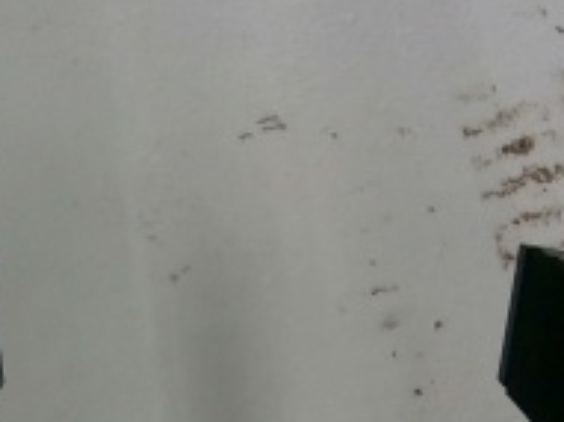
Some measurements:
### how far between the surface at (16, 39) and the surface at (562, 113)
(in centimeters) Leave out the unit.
18.8

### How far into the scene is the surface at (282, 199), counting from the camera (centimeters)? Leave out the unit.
21.4

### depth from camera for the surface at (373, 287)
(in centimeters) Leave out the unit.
21.0

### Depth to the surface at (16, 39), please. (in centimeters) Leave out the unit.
22.0

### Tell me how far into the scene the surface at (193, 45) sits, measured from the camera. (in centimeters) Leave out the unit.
22.4

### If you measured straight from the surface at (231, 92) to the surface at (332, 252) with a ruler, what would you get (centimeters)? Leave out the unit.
6.4

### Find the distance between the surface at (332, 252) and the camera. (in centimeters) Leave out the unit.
21.2

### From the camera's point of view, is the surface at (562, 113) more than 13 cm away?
yes

